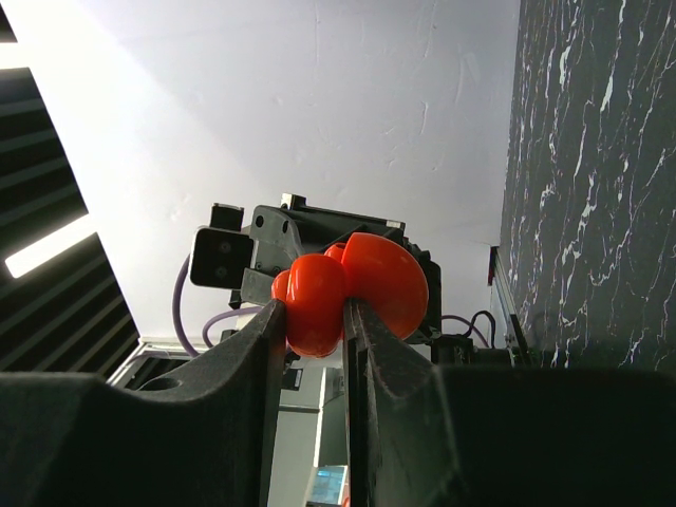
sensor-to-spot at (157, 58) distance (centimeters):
78.1
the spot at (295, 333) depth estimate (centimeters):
13.7
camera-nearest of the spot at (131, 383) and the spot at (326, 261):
spot at (326, 261)
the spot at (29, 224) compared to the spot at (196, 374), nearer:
spot at (196, 374)
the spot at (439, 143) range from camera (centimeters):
76.4
